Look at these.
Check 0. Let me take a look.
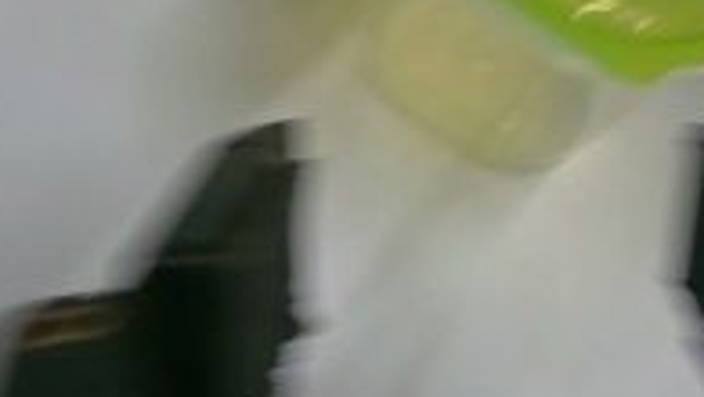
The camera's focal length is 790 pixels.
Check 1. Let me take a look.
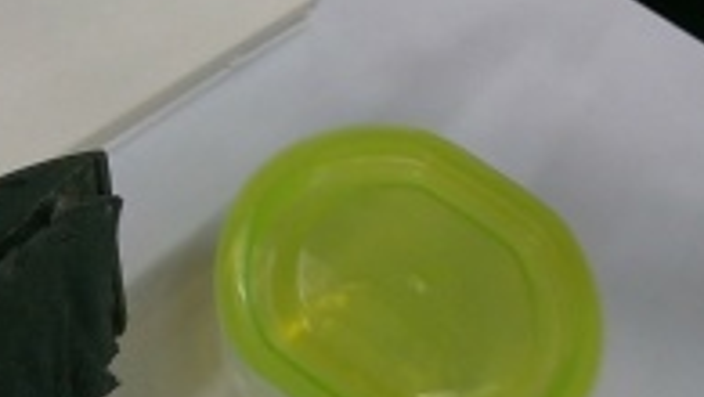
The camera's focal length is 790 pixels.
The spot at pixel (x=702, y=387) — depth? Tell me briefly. Maybe 29.0 cm.
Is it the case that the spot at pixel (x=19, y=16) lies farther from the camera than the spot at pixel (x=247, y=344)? Yes.
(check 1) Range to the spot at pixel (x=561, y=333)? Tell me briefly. Depth: 20.9 cm.
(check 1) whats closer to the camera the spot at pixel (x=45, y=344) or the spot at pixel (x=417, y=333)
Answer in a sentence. The spot at pixel (x=45, y=344) is nearer the lens.
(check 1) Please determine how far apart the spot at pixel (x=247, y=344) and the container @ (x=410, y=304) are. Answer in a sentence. It comes to 4.7 cm.
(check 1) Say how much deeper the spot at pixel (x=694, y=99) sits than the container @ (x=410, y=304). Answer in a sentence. The gap is 21.7 cm.
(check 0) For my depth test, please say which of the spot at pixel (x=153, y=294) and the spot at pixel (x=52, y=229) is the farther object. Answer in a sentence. It's the spot at pixel (x=52, y=229).
